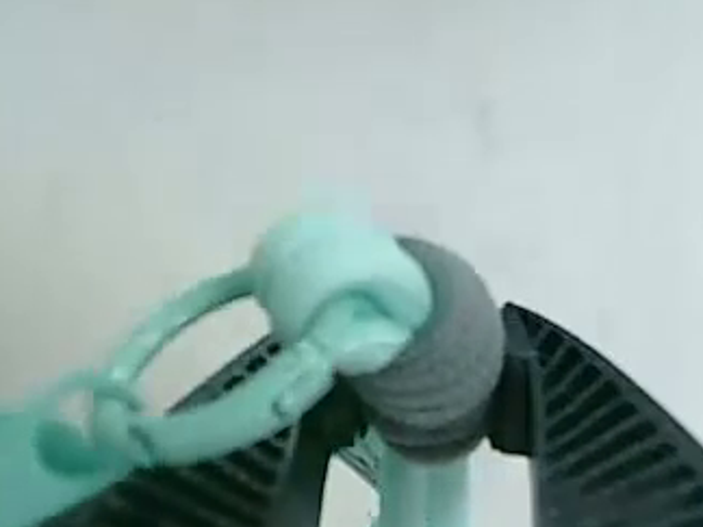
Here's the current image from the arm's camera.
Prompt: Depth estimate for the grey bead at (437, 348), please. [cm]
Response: 11.4 cm

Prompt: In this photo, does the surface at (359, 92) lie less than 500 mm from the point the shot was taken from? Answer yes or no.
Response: Yes

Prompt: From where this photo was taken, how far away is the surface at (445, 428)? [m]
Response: 0.120 m

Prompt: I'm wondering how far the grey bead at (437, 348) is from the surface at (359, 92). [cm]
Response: 27.9 cm

